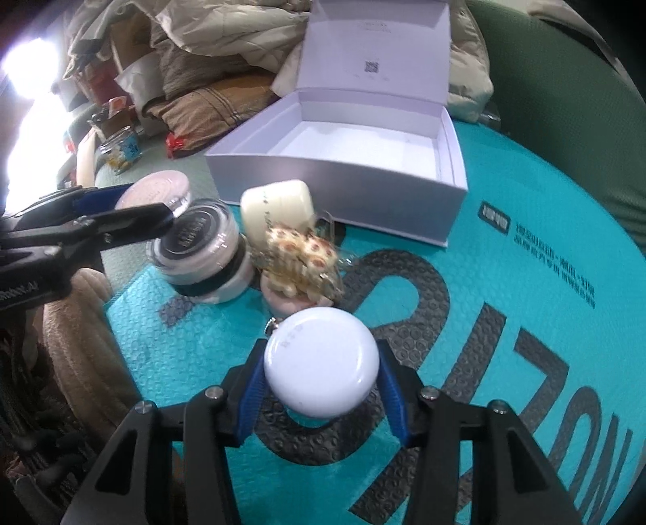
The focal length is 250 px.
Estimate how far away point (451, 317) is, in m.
0.155
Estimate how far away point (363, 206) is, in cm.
18.4
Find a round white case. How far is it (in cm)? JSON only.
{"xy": [321, 360], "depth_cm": 9.8}
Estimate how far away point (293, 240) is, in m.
0.122
